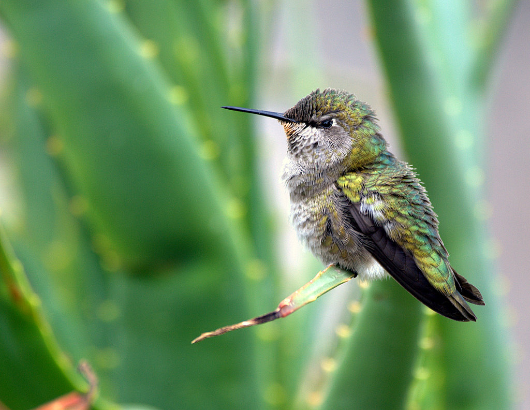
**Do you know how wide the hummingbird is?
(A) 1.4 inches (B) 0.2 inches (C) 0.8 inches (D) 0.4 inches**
(A)

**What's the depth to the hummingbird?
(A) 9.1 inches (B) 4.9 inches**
(A)

